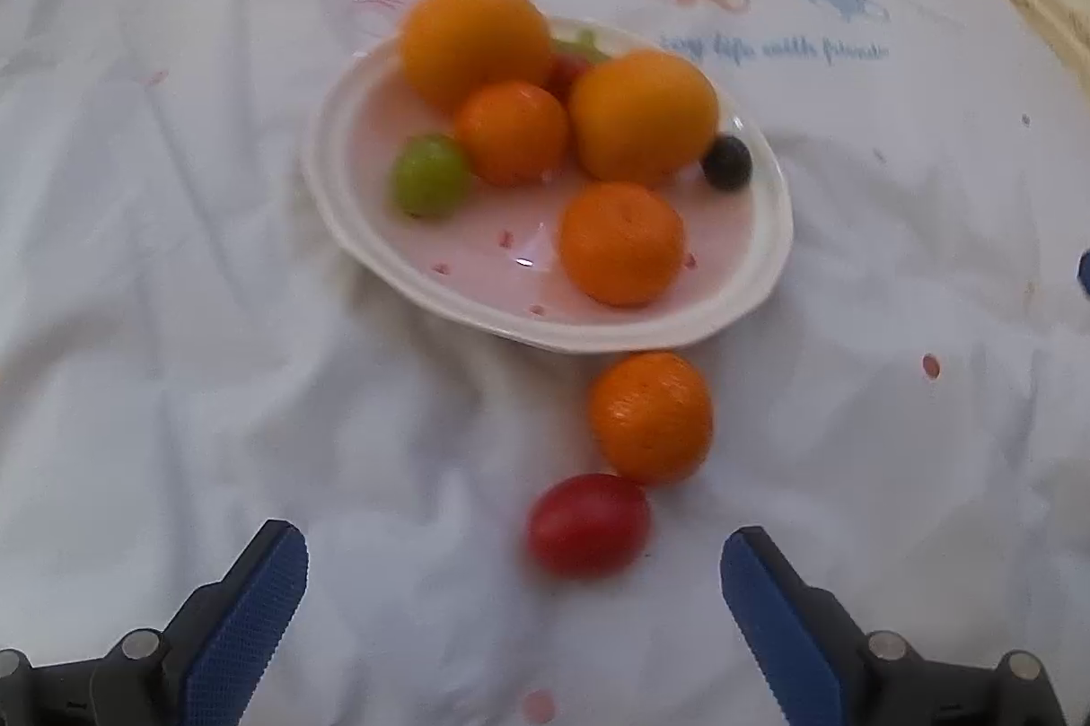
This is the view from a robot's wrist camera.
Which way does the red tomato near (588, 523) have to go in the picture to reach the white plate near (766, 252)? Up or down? up
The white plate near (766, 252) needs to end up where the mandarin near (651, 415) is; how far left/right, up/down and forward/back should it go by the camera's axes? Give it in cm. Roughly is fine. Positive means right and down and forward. (-6, +6, -4)
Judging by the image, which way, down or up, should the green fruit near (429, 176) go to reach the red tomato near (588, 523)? down
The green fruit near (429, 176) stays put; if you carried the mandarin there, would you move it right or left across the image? left
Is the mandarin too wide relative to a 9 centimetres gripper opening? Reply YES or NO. NO
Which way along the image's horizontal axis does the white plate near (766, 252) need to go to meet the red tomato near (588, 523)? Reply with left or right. left
